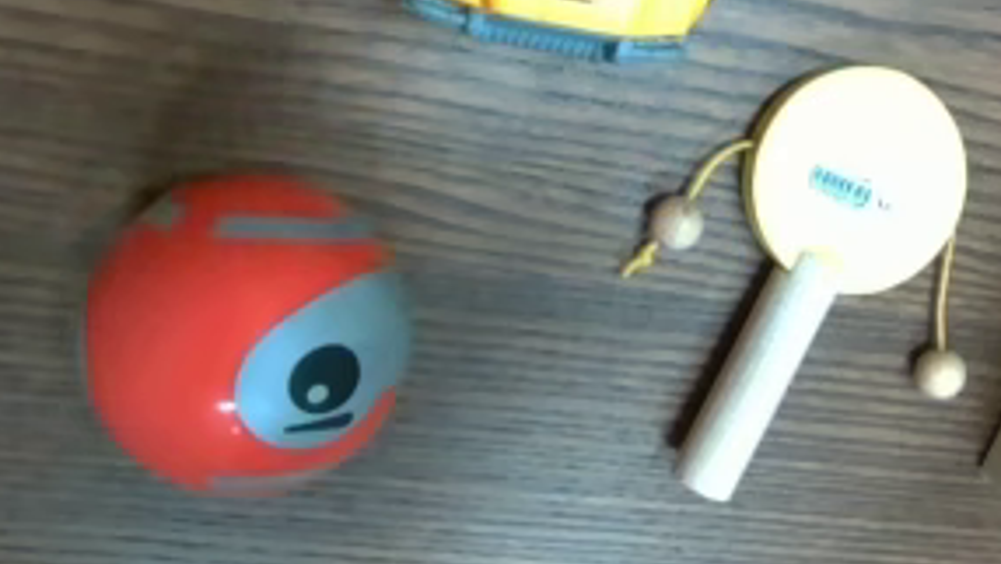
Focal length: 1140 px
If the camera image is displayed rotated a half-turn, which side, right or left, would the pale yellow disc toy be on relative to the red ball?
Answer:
Left
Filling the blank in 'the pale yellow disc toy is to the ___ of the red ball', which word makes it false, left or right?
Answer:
Left
